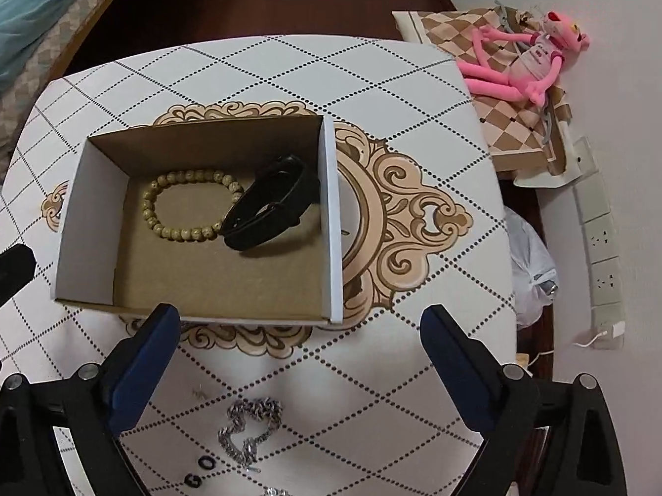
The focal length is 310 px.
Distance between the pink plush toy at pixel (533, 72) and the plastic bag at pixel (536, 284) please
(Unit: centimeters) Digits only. 43.9
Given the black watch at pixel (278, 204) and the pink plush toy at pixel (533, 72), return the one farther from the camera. pink plush toy
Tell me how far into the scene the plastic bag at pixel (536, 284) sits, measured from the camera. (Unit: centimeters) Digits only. 45.9
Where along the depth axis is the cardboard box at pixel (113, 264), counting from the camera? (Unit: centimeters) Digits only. 21.7
